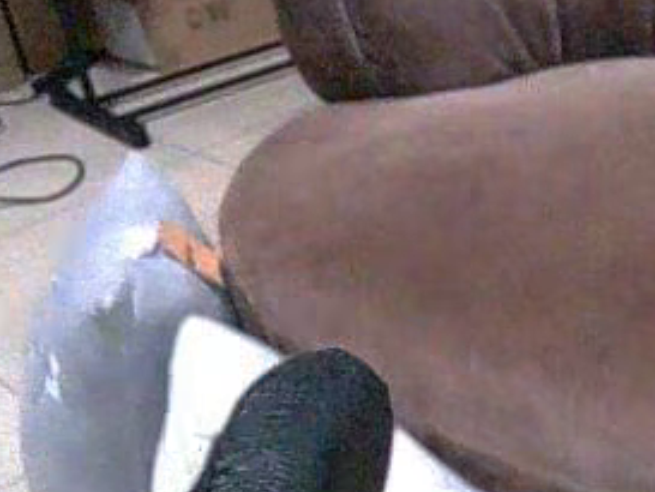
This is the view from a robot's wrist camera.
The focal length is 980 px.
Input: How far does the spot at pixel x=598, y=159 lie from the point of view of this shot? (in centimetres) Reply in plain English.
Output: Around 57.2 cm.
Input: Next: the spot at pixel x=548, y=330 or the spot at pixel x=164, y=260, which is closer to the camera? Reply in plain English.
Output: The closer one is the spot at pixel x=548, y=330.
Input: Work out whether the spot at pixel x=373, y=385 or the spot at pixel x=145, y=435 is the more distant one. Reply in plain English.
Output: I'd go with the spot at pixel x=145, y=435.
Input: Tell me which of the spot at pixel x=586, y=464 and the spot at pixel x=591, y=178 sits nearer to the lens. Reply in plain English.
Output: the spot at pixel x=586, y=464
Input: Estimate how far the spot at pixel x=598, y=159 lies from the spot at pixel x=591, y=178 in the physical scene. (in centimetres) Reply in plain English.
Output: approx 2.5 cm
